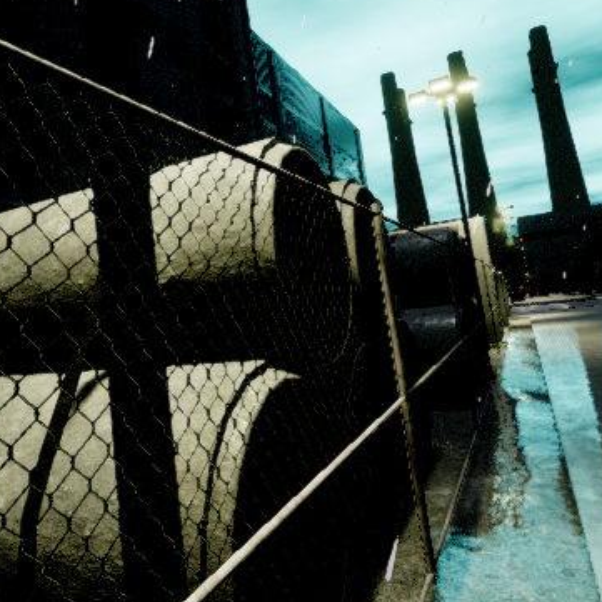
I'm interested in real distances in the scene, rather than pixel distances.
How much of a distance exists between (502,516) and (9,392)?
4.93 metres

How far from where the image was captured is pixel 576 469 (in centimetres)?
683

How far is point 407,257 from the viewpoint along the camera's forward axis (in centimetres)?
1234

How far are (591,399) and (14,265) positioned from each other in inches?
384

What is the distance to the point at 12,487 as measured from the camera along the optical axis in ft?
10.6

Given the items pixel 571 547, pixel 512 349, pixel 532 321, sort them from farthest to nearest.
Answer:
pixel 532 321
pixel 512 349
pixel 571 547

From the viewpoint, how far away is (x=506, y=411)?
35.1 ft

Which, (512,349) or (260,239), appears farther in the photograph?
(512,349)

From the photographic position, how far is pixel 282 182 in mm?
5022

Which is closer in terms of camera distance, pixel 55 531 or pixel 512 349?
pixel 55 531

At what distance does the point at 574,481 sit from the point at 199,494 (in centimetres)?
506

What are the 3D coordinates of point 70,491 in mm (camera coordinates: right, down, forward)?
(-1350, 1088, 3061)

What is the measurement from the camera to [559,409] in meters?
9.85

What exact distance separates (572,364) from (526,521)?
970 centimetres

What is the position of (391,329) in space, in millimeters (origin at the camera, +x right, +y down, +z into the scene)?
(726, 209, 4815)

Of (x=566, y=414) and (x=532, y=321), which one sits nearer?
(x=566, y=414)

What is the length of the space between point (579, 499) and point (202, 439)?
14.8ft

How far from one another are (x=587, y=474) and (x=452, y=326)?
482 centimetres

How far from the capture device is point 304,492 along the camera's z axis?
2601 mm

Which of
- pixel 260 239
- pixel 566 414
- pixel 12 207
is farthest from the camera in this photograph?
pixel 12 207

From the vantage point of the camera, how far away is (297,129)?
2873 cm

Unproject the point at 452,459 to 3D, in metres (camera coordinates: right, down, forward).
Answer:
(1.98, 2.10, 8.04)

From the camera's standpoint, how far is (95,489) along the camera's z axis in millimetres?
3003
